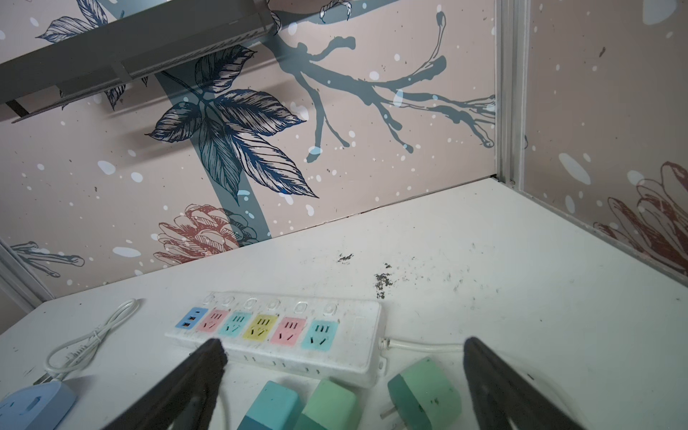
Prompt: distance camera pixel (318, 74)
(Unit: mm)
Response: 480 mm or so.

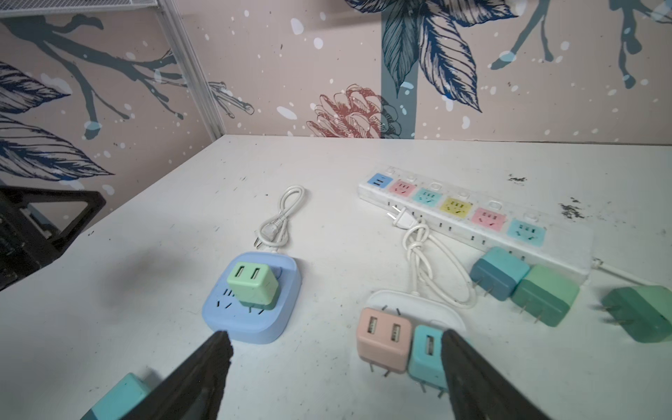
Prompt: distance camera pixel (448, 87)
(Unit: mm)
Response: 533 mm or so.

